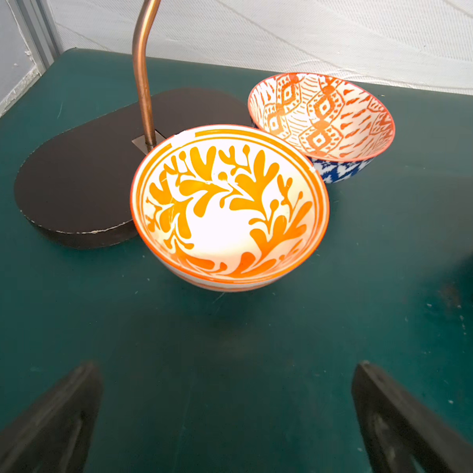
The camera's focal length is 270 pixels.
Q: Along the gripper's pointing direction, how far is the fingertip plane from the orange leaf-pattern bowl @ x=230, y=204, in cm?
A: 10.9
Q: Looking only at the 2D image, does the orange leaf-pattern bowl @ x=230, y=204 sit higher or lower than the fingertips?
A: higher
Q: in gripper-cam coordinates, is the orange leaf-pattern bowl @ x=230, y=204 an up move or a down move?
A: up
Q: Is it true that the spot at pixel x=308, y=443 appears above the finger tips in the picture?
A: no
